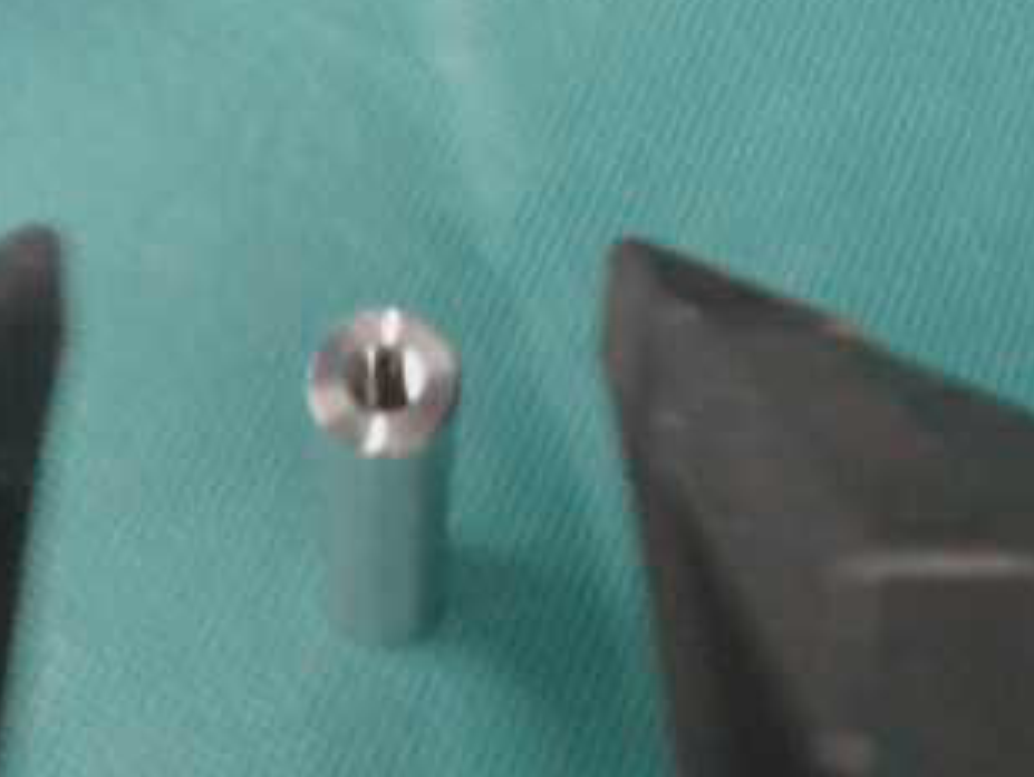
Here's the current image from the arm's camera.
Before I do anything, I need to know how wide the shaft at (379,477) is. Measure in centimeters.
1.0 cm.
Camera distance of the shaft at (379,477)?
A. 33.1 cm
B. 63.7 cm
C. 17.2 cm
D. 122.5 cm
C
